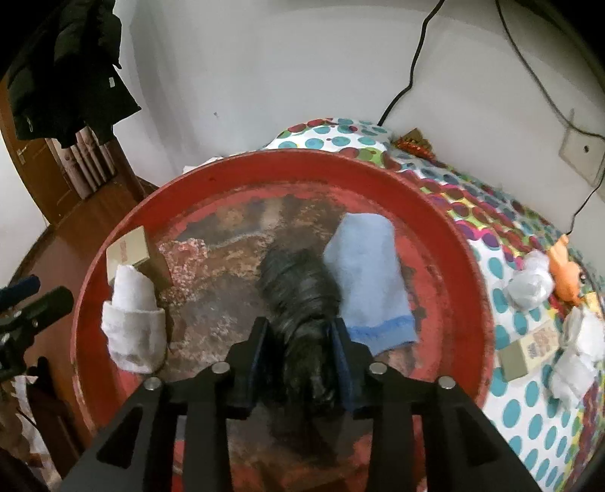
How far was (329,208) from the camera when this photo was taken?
0.228 m

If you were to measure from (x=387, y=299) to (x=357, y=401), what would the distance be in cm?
8.6

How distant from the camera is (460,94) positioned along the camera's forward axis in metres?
0.199

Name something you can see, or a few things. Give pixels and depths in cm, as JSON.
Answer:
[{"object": "knotted black plastic bag", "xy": [303, 291], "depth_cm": 12.6}, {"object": "folded light blue cloth", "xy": [369, 273], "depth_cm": 13.8}, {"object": "rolled white socks", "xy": [132, 326], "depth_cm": 11.8}, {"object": "large round red tray", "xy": [446, 242], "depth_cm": 16.2}]

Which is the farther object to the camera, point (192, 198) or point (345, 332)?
point (192, 198)

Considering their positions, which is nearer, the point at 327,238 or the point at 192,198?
the point at 327,238

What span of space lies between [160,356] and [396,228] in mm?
229

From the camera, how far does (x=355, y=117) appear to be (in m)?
0.336

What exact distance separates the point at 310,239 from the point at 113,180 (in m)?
2.528

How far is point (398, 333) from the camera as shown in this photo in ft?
0.444

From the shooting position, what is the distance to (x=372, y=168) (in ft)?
0.685

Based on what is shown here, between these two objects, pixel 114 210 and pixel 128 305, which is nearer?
pixel 128 305

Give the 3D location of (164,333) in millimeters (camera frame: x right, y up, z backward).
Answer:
(-99, -53, -145)

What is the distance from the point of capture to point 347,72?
0.277 m

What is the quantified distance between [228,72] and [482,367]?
635mm

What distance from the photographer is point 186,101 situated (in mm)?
531

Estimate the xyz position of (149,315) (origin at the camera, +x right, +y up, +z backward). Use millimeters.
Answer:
(-101, -37, -131)

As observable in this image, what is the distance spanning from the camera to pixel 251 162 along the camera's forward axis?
0.242 metres
